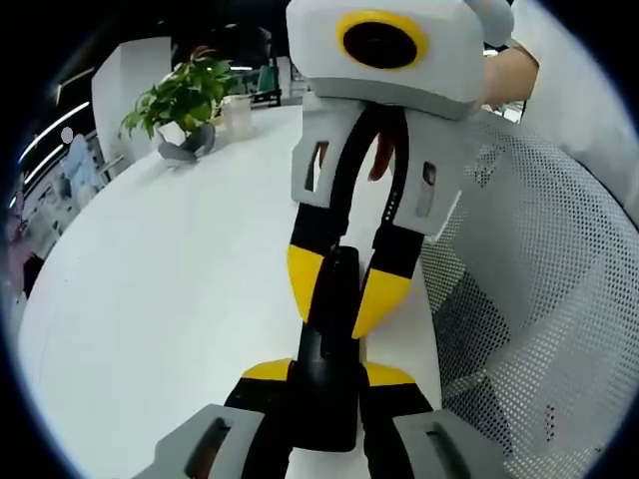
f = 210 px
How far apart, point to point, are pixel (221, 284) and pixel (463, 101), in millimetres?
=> About 212 millimetres, straight-line.
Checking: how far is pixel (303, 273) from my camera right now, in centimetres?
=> 11.5 centimetres.
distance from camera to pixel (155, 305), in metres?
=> It's about 0.151 metres away.
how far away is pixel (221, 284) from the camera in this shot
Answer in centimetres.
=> Maybe 17.3 centimetres.
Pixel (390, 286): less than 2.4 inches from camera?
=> no
